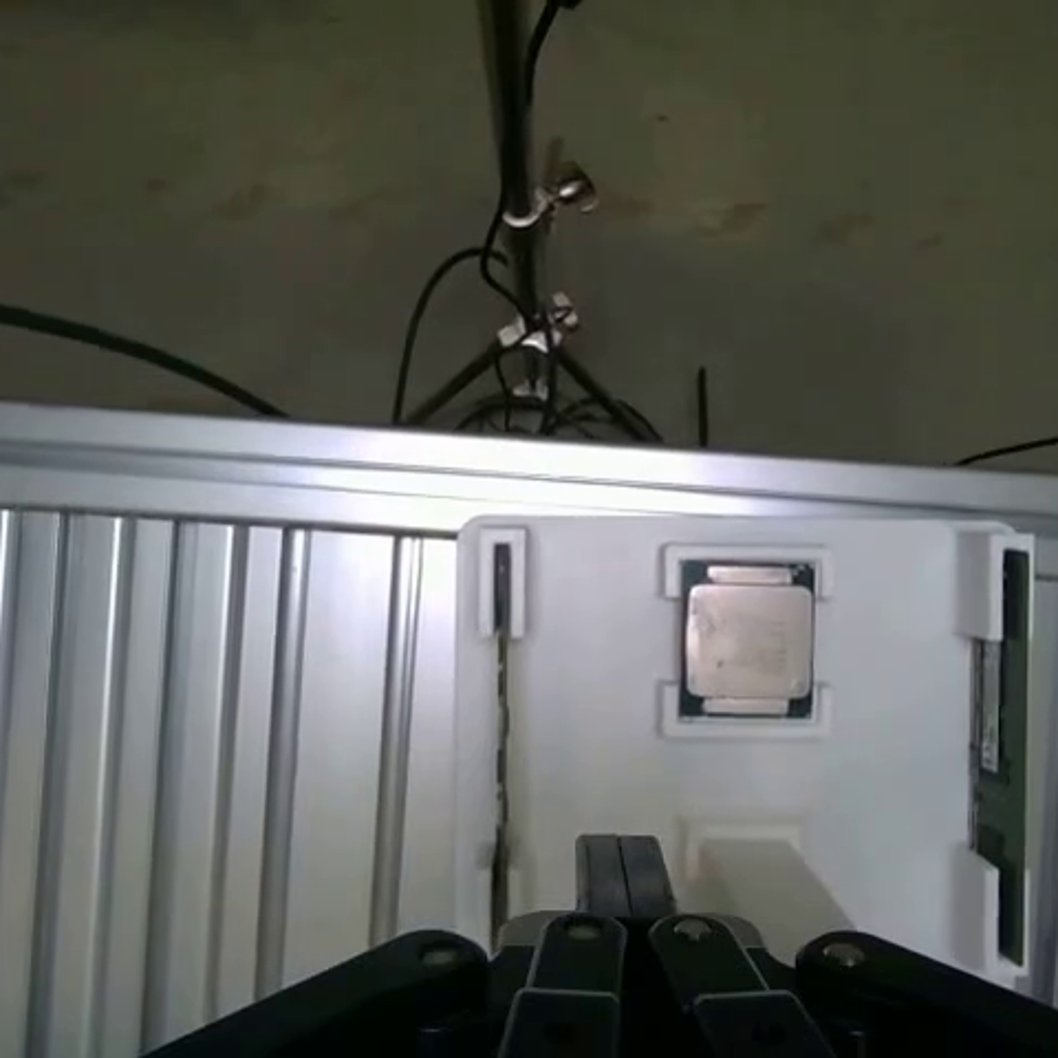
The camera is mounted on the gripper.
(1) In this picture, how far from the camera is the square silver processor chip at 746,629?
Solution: 29 cm
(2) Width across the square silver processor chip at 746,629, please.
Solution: 4 cm
